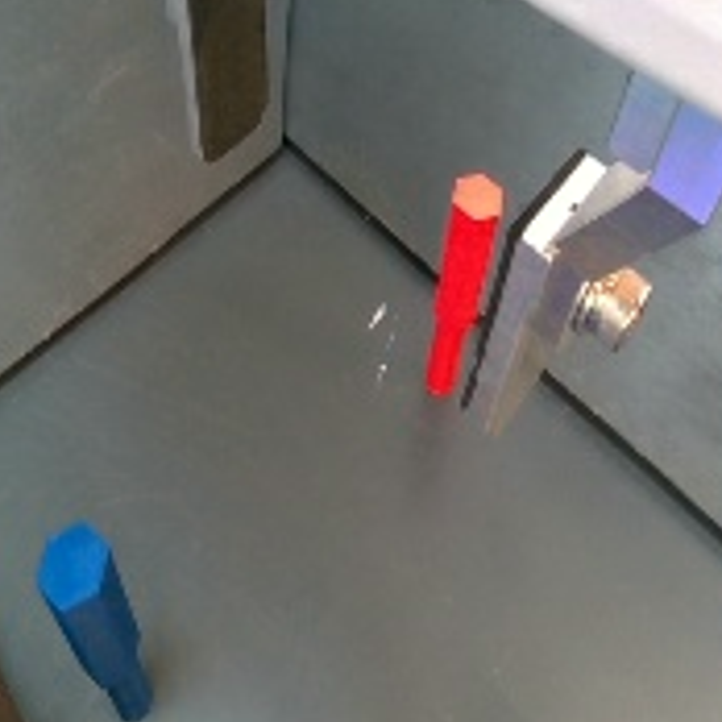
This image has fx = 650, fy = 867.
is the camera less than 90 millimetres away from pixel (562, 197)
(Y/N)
N
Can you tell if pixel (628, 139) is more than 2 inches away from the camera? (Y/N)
Y
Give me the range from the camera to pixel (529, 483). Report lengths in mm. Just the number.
334
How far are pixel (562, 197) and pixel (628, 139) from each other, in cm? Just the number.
1.6
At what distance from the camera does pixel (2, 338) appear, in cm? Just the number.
33.5
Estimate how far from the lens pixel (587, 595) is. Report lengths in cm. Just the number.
30.8
